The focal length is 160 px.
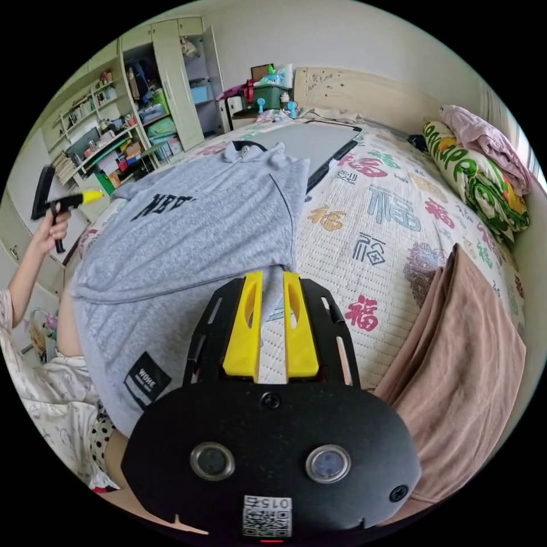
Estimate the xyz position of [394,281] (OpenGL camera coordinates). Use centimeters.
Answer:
(19.8, -0.7, -22.1)

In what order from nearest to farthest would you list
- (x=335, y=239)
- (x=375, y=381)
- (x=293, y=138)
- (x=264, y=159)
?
(x=375, y=381)
(x=335, y=239)
(x=264, y=159)
(x=293, y=138)

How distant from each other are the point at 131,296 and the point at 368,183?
2.047 ft

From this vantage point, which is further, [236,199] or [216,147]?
[216,147]

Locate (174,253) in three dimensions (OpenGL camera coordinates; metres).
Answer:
(-0.184, 0.044, -0.261)

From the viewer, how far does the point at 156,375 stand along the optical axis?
0.549 ft

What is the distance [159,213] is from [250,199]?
253mm

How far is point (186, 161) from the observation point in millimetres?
599

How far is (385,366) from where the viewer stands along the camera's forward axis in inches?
6.42

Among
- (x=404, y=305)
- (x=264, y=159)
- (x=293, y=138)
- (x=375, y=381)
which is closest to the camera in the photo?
(x=375, y=381)

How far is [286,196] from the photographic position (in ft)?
1.018

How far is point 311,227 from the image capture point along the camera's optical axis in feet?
0.942

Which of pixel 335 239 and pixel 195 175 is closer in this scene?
pixel 335 239

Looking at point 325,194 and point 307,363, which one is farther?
point 325,194

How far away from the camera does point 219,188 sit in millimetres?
354

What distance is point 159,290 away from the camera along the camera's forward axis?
0.752 feet

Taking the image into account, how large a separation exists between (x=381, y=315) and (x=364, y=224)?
7.32 inches

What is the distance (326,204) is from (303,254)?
0.483ft

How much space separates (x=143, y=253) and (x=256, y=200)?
0.884ft

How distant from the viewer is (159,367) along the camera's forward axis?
0.568 ft

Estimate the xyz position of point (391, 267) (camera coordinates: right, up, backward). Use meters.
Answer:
(0.202, 0.017, -0.234)

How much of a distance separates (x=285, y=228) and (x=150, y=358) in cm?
30.2

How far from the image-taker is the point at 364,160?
449mm
